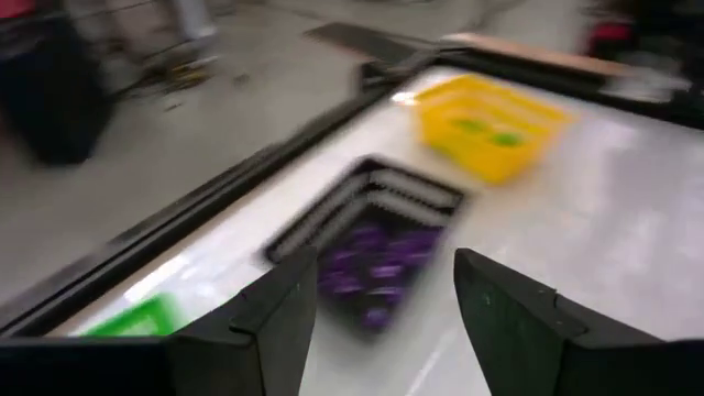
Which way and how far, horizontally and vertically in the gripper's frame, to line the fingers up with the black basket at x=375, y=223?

Shift 1 centimetre to the right and 8 centimetres down.

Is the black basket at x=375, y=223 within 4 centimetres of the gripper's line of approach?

no

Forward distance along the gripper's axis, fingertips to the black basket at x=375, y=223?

Estimated 22 centimetres.

